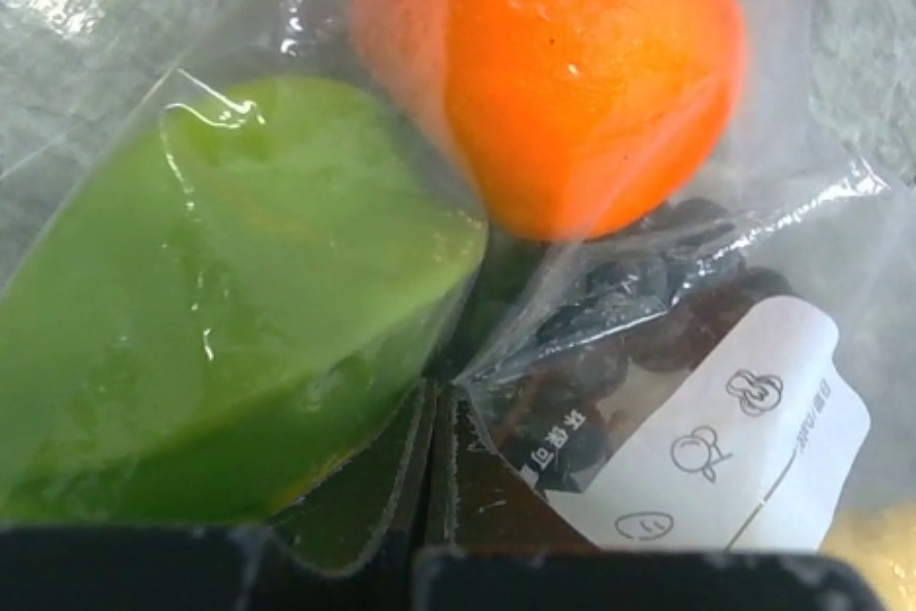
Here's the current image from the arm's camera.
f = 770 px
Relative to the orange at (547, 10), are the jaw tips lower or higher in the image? Lower.
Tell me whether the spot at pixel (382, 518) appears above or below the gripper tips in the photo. Below.
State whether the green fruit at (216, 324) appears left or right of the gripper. Left.
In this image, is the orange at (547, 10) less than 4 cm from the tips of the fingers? No.
